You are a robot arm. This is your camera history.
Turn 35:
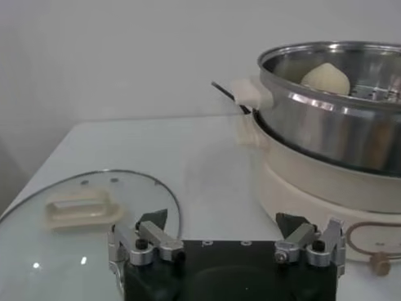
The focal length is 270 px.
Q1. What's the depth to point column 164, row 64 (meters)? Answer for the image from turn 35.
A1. Around 0.650 m.

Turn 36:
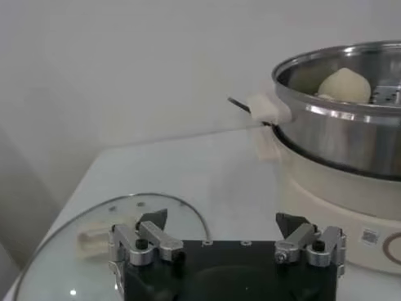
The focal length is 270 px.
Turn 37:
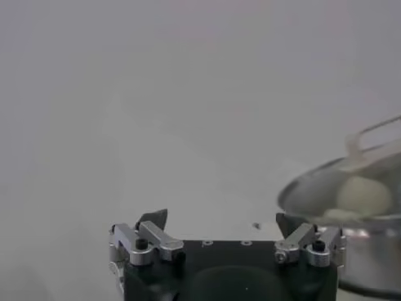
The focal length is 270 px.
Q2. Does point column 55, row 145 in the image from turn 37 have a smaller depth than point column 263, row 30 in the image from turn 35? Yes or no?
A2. No.

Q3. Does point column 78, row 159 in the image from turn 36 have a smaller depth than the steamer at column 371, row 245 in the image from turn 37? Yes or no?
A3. No.

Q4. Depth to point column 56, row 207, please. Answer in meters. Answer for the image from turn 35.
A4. Around 0.372 m.

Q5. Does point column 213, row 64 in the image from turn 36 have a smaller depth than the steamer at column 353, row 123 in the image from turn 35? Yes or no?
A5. No.

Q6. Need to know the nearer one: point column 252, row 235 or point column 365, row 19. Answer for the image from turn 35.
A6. Point column 252, row 235.

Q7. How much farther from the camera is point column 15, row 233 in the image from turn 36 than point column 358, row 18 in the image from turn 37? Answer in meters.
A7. 0.311 m.

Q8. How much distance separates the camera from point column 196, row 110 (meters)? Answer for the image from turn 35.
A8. Around 0.715 m.

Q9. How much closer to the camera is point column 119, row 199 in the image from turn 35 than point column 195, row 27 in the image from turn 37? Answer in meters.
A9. 0.189 m.

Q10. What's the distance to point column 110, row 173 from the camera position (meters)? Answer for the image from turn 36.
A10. Around 0.623 m.

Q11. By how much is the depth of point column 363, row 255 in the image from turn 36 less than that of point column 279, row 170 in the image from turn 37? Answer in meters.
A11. 0.361 m.

